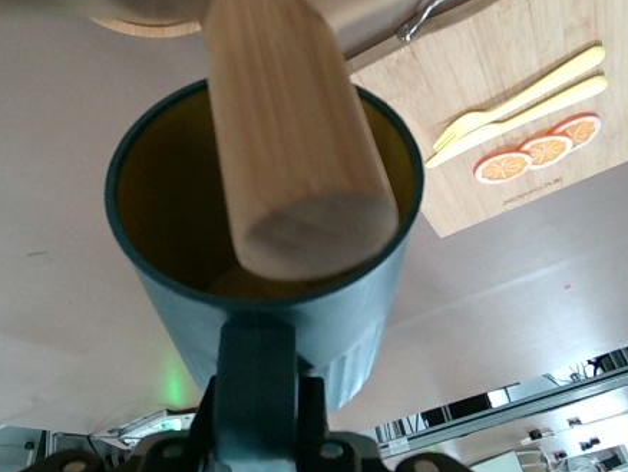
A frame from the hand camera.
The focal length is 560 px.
At which pixel can you see the cup, and how far away, in centimetres? -> (167,213), 17.2 centimeters
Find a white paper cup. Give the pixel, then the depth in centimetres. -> This photo doesn't show any white paper cup.
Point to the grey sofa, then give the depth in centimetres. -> I can't see the grey sofa here.
